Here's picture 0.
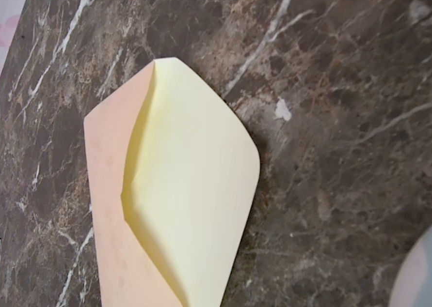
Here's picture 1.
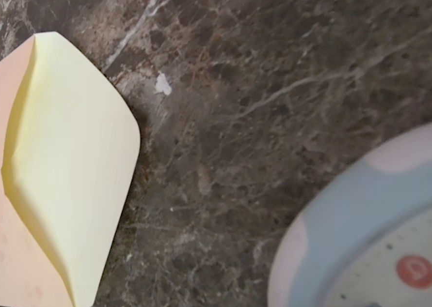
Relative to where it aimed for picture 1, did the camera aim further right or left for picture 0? Left
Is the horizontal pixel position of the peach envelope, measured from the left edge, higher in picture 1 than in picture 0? No
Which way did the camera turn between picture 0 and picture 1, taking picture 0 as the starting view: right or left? Right
